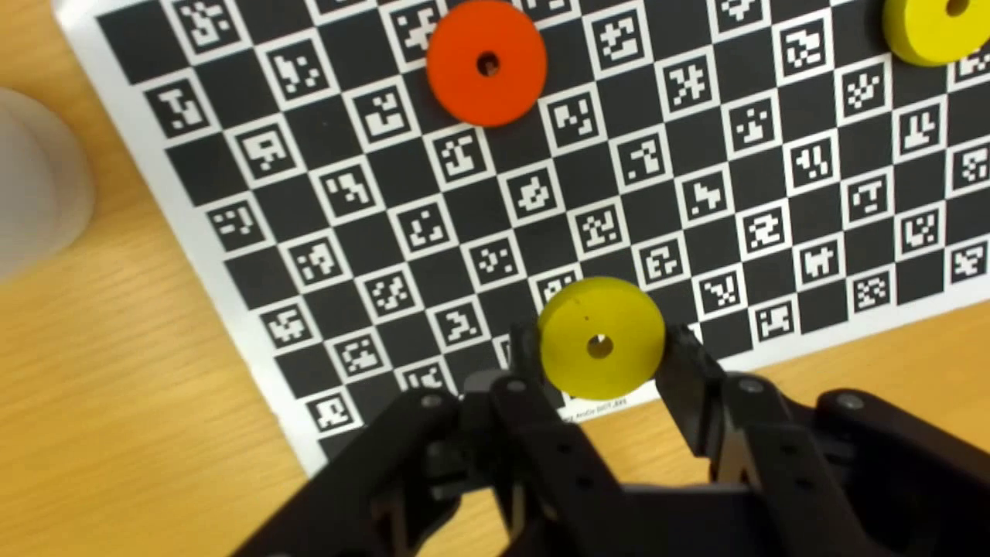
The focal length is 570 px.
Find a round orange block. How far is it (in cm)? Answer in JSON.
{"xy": [486, 55], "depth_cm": 17.3}
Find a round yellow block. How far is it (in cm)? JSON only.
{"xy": [599, 370], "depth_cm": 16.2}
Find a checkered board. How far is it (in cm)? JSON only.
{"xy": [740, 165], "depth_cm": 20.2}
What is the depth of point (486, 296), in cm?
21.2
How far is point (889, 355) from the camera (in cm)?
24.6
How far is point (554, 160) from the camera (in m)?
0.195
